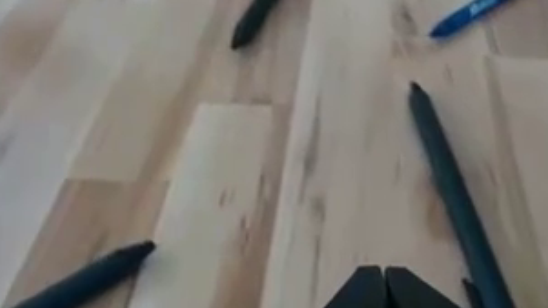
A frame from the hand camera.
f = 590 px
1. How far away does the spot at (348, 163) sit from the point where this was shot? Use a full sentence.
The camera sees the spot at (348, 163) at a depth of 240 mm.
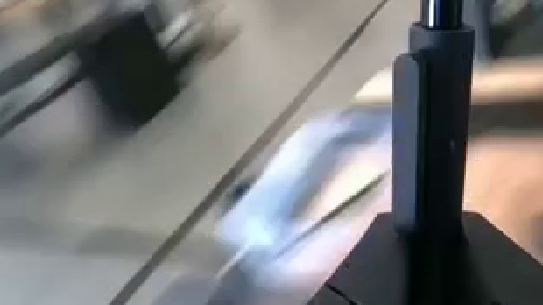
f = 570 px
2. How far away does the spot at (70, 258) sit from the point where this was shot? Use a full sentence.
The camera sees the spot at (70, 258) at a depth of 2539 mm.
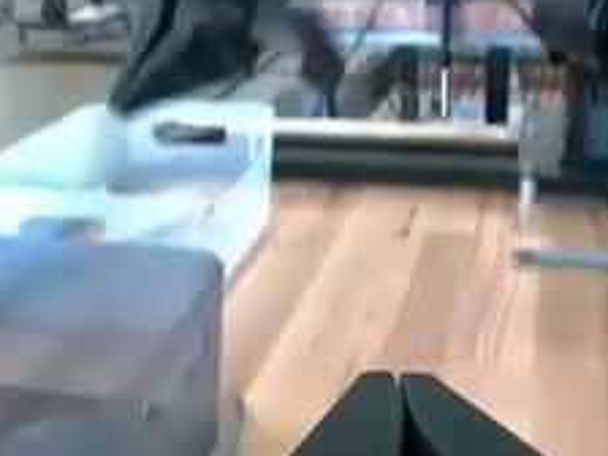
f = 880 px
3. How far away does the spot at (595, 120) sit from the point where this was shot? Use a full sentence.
The camera sees the spot at (595, 120) at a depth of 645 mm.
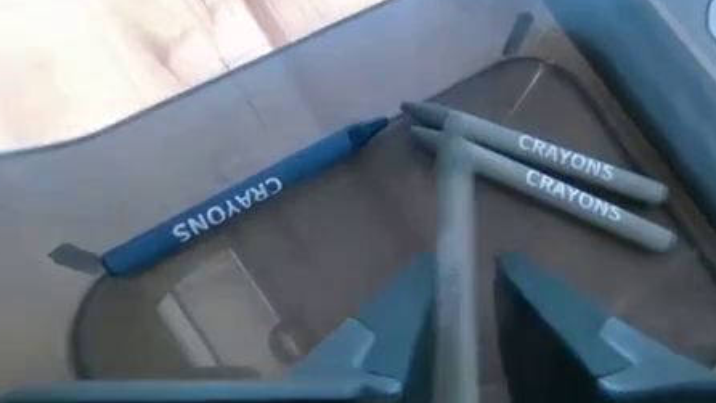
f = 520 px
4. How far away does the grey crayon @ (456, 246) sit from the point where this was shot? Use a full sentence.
The camera sees the grey crayon @ (456, 246) at a depth of 154 mm.
